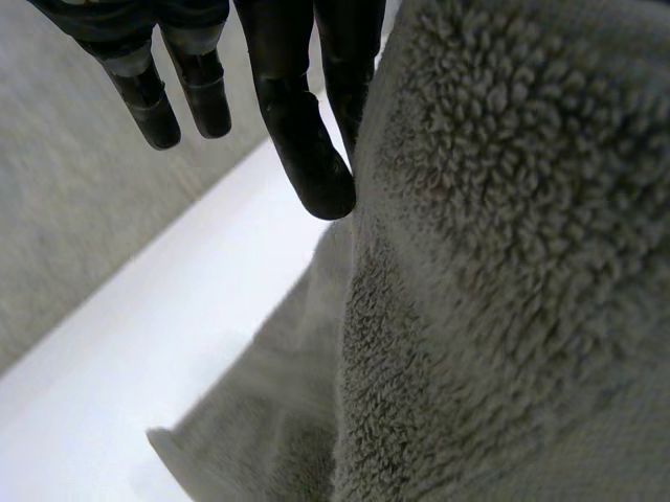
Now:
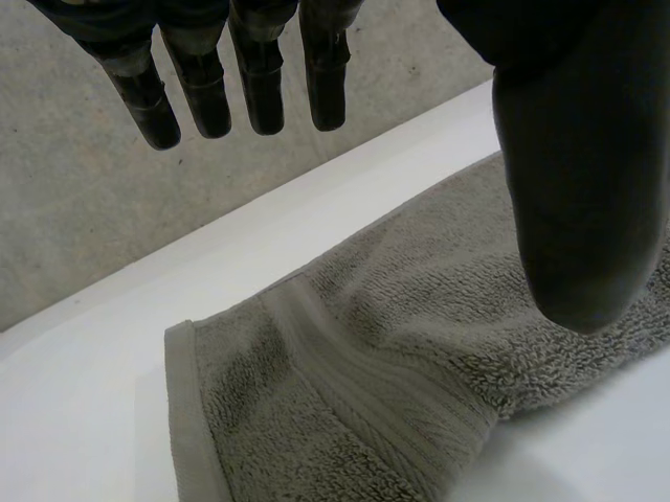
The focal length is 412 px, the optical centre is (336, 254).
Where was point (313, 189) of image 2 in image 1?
[197, 232]
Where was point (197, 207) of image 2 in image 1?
[75, 282]
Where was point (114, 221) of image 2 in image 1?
out of view
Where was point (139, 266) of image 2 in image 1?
[27, 365]
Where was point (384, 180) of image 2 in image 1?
[265, 209]
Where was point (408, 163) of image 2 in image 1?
[281, 187]
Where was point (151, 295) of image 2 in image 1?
[63, 393]
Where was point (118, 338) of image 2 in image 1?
[46, 452]
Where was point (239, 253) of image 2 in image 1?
[147, 319]
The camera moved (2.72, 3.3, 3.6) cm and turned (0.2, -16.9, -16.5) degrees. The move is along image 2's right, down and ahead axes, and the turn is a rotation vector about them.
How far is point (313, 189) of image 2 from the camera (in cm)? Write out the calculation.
In image 1: (197, 232)
Lens distortion: small
Corrected for the turn = (197, 232) rotated by (-0.2, 16.9, 16.5) degrees = (333, 215)
Disparity in y = 215 - 189 = 26 px
Pixels from centre = 215 - 254 = -39 px
Depth = (focal length * move down - pixels from centre * move ahead) / disparity = (412 * 3.3 - (-39) * 3.6) / 26 = (1359.6 - (-140.4)) / 26 = 1500 / 26 = 57.7 cm
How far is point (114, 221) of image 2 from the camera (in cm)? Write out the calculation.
In image 1: out of view, so can't triangulate
Estimated depth ~ 59.1 cm
